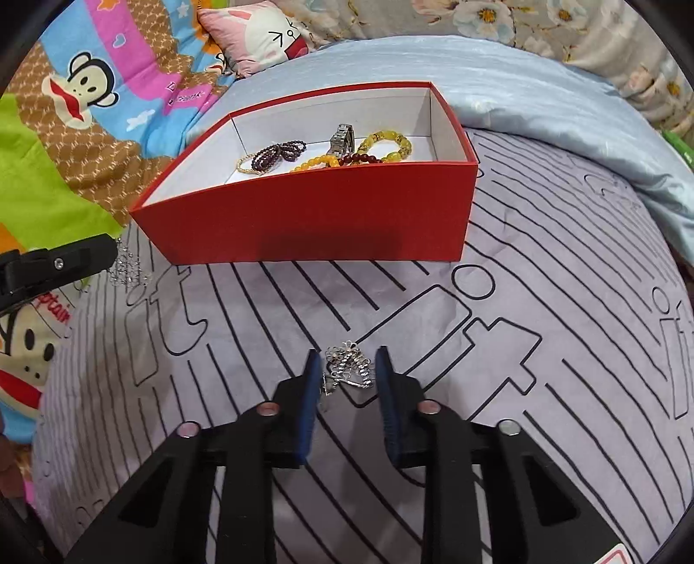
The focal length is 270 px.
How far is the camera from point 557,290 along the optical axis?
12.5 cm

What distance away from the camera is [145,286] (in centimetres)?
19.0

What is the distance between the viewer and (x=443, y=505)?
4.2cm

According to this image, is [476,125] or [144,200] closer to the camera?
[144,200]

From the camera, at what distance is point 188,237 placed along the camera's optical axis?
161mm

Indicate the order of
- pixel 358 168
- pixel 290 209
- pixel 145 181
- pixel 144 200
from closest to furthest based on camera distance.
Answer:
1. pixel 358 168
2. pixel 290 209
3. pixel 144 200
4. pixel 145 181

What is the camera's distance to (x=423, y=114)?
223 millimetres

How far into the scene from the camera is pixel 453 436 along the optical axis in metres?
0.063

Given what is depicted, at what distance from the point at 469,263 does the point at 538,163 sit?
0.548 feet

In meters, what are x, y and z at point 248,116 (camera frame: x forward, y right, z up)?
(0.243, -0.113, 0.198)

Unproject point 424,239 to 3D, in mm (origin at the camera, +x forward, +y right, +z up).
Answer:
(138, 41, 28)

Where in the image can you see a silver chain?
(349,367)

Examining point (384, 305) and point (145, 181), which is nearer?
point (384, 305)

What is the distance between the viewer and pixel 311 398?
87 mm

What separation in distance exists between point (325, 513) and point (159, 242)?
209 millimetres

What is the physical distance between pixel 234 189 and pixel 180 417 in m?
0.133

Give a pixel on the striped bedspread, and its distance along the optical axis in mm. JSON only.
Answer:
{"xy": [542, 347], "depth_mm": 110}

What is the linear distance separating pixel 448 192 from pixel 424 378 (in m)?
0.086

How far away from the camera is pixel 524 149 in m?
0.210
